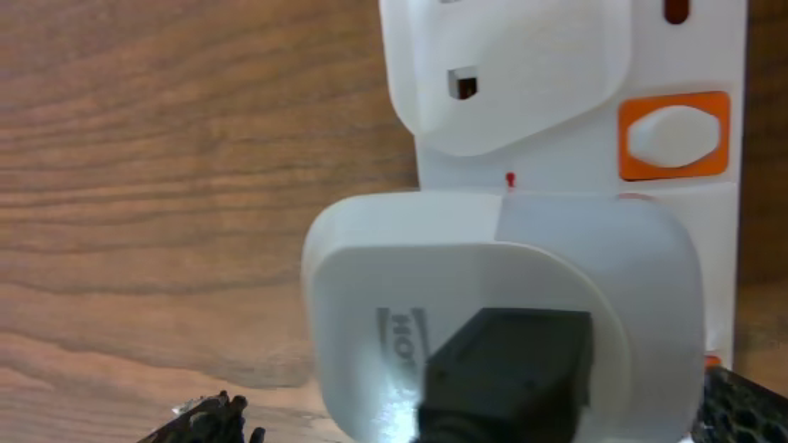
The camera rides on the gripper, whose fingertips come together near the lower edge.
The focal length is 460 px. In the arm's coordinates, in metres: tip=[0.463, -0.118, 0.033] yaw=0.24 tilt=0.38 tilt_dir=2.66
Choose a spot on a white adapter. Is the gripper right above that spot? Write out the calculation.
White adapter: pixel (646, 313)
Where the gripper would land: (491, 348)
Error right in the image ≈ 0.034 m
Error up in the image ≈ 0.032 m
Image right, in the arm's axes = (cos(yaw), sin(yaw)) = (cos(0.24), sin(0.24)) = (0.971, 0.238)
Image up, in the arm's axes = (-sin(yaw), cos(yaw)) = (-0.238, 0.971)
Move = error right * image right + error up * image up = 0.034 * (0.971, 0.238) + 0.032 * (-0.238, 0.971) = (0.025, 0.039) m
Target = tip + move = (0.463, -0.118) + (0.025, 0.039) = (0.488, -0.079) m
Distance to move = sqrt(0.025^2 + 0.039^2) = 0.046 m
Lined up (within 0.02 m)? 0.046 >= 0.02, so no
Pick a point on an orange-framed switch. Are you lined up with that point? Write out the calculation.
Orange-framed switch: pixel (675, 135)
Where the gripper would land: (491, 348)
Error right in the image ≈ 0.040 m
Error up in the image ≈ 0.057 m
Image right, in the arm's axes = (cos(yaw), sin(yaw)) = (cos(0.24), sin(0.24)) = (0.971, 0.238)
Image up, in the arm's axes = (-sin(yaw), cos(yaw)) = (-0.238, 0.971)
Move = error right * image right + error up * image up = 0.040 * (0.971, 0.238) + 0.057 * (-0.238, 0.971) = (0.025, 0.065) m
Target = tip + move = (0.463, -0.118) + (0.025, 0.065) = (0.488, -0.053) m
Distance to move = sqrt(0.025^2 + 0.065^2) = 0.070 m
Lined up (within 0.02 m)? 0.070 >= 0.02, so no
